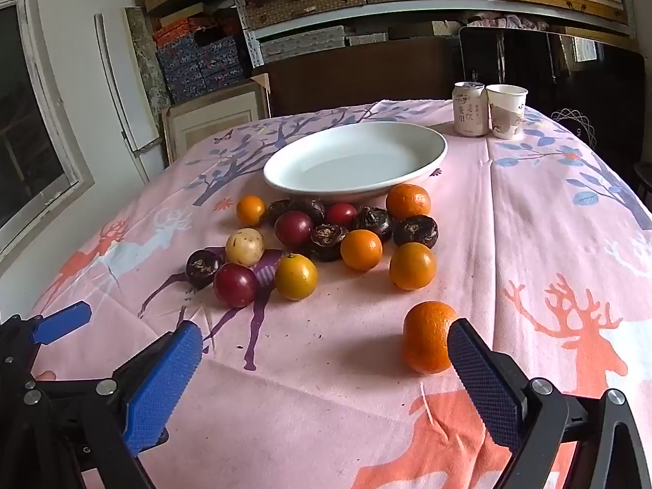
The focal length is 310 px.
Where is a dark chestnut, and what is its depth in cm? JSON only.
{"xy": [419, 228], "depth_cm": 27.1}
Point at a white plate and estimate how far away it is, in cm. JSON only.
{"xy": [353, 161], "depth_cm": 45.2}
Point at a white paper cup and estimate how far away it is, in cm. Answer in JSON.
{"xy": [507, 100], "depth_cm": 38.7}
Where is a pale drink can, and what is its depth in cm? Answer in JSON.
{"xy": [472, 113], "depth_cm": 44.1}
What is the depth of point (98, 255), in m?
0.385
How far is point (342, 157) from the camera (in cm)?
46.8
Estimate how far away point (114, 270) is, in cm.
35.2
